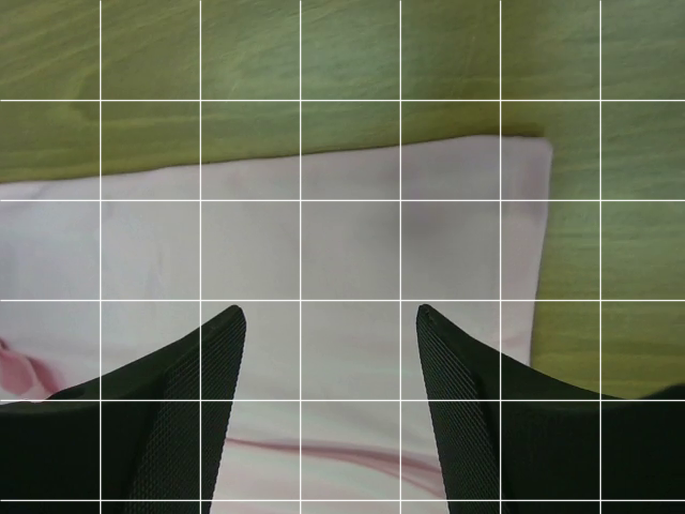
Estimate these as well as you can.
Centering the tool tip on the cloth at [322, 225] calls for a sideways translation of 5 mm to the left.
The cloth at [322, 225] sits 212 mm from the camera.
